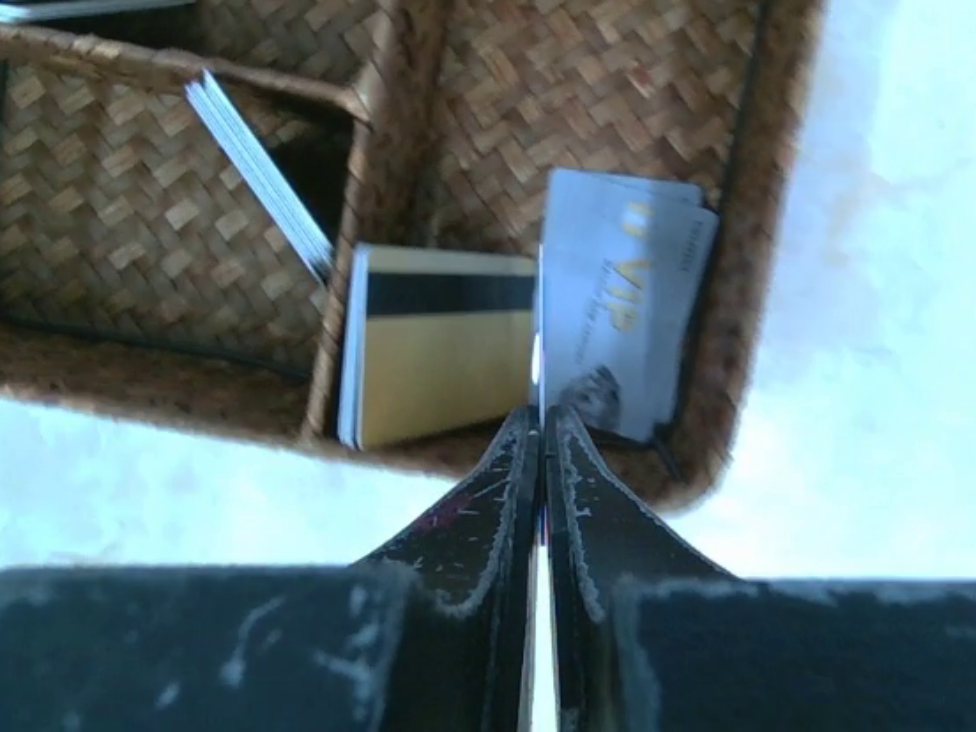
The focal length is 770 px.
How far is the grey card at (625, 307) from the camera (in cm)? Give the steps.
Actual size ≈ 5.4 cm
Opposite edges: (536, 292), (690, 318)
Apparent size = √((690 - 536)² + (318 - 292)²) = 156 px
Depth = focal length · actual size / apparent size = 770 · 5.4 / 156 = 26.7 cm
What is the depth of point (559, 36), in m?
0.264
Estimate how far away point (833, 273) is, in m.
0.276
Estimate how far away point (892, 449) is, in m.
0.281
